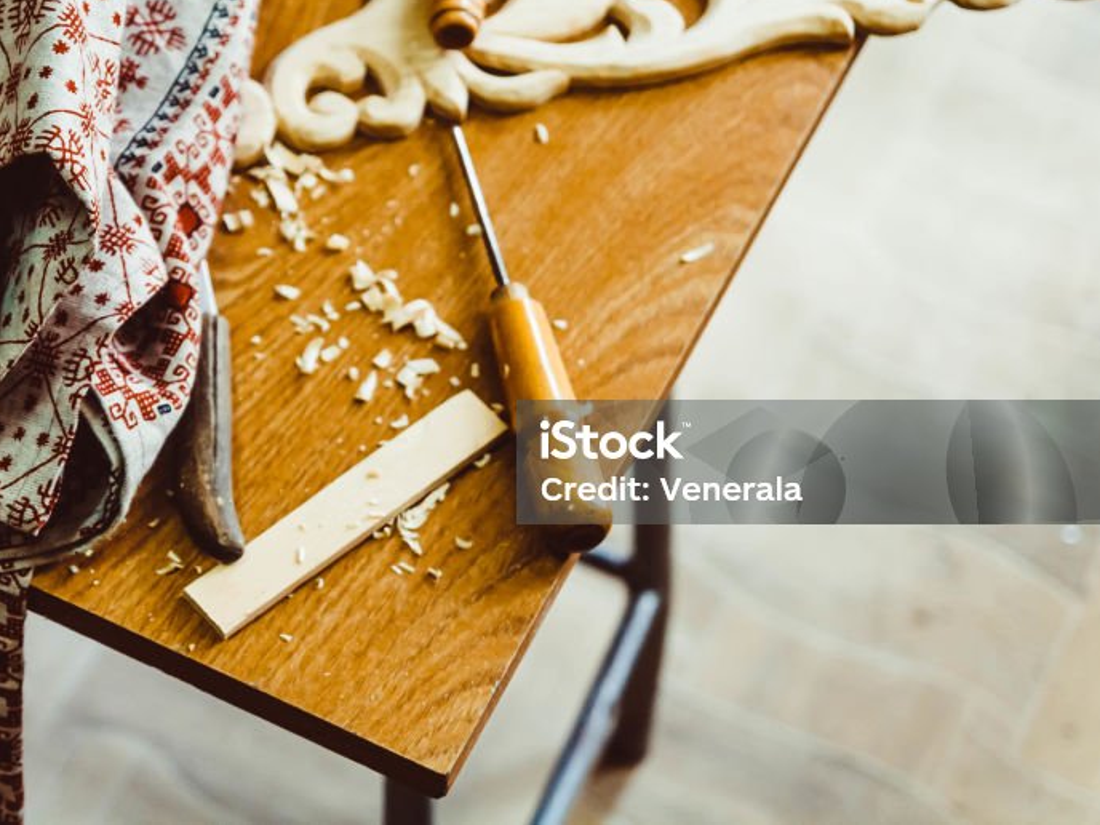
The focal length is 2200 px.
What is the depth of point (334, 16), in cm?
120.7
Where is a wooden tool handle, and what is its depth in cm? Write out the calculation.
Position in the image: (544, 386)
Edges: (507, 286), (585, 549)
Span in pixels = √((585 − 507)² + (549 − 286)²) = 274 px
Real span ≈ 12.9 cm
Distance from the camera = focal length × real span / span in pixels = 2200 × 12.9 / 274 = 103.6 cm
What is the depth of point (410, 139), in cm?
115.9
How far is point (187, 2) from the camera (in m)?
1.103
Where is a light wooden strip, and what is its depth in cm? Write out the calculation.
Position in the image: (346, 510)
Edges: (205, 616), (490, 410)
Span in pixels = √((490 − 205)² + (616 − 410)²) = 352 px
Real span ≈ 16.3 cm
Distance from the camera = focal length × real span / span in pixels = 2200 × 16.3 / 352 = 101.9 cm
